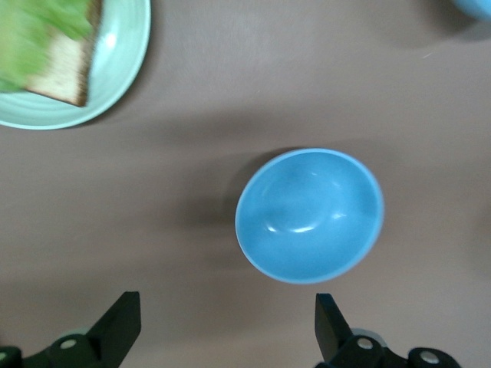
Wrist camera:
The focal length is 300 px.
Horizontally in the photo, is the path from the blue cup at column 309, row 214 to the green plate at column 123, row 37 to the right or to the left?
Left.
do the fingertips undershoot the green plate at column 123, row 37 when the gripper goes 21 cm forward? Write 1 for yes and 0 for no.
0
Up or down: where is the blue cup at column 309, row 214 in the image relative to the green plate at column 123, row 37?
Down.
